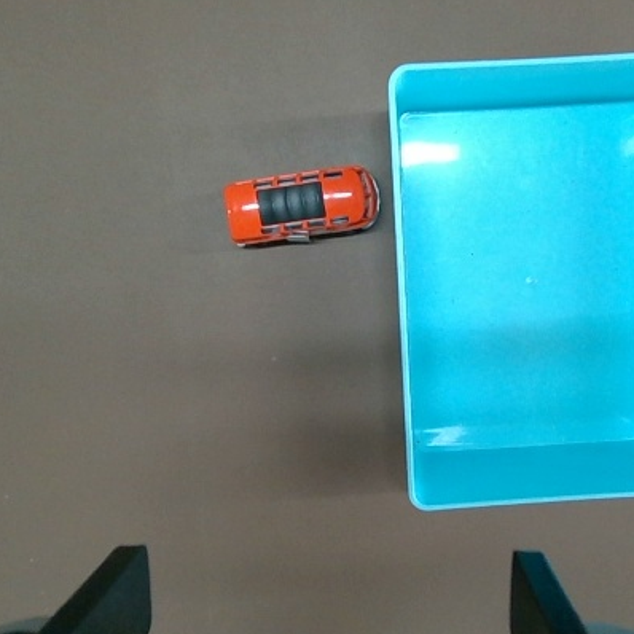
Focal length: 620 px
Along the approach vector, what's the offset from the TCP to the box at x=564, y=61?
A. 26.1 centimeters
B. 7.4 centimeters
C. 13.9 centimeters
A

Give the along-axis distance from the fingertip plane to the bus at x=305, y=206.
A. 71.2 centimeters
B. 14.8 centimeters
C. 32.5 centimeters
C

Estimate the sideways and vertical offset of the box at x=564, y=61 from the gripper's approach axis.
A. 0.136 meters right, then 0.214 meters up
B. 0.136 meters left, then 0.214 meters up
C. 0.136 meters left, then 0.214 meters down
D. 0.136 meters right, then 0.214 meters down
A

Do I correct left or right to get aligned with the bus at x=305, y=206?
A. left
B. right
A

